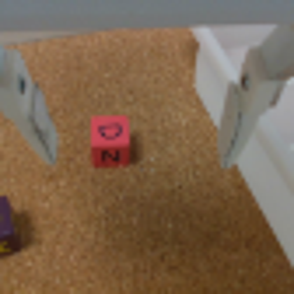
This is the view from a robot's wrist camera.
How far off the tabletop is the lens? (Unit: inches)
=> Around 12.2 inches
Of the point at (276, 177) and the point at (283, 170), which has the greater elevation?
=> The point at (283, 170)
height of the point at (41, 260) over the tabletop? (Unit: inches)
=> Around 0.0 inches
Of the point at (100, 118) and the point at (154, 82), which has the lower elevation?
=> The point at (154, 82)
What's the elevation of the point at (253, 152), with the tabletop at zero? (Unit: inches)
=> Around 1.9 inches
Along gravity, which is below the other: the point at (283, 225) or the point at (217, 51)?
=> The point at (283, 225)
